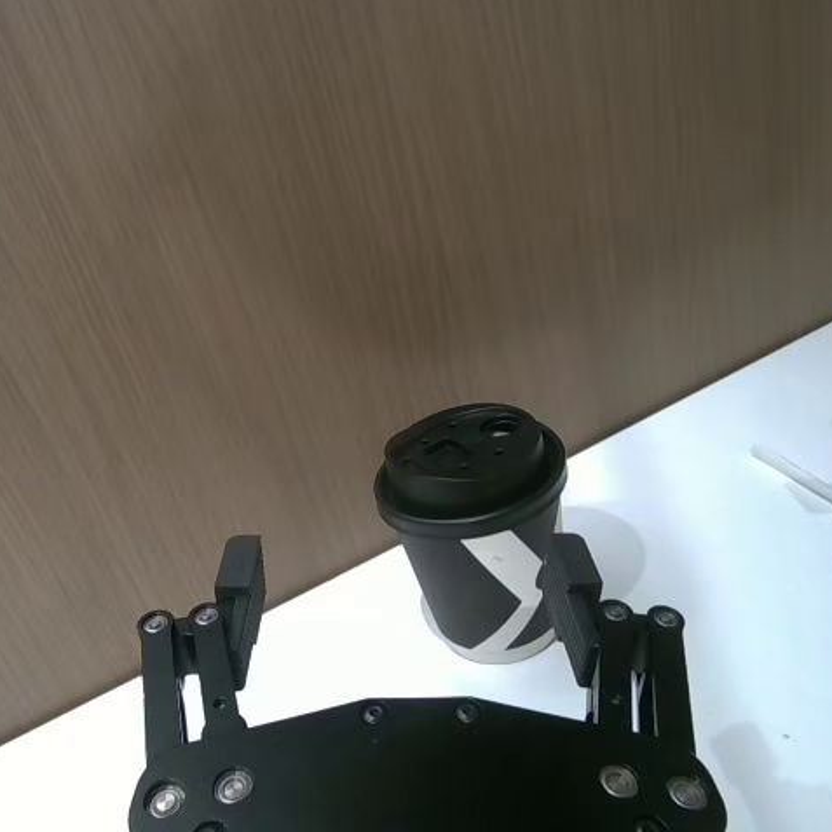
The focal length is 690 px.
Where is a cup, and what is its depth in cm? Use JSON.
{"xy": [470, 484], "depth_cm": 28.3}
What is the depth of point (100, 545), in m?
0.361
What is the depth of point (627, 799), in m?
0.108
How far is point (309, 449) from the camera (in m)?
0.397
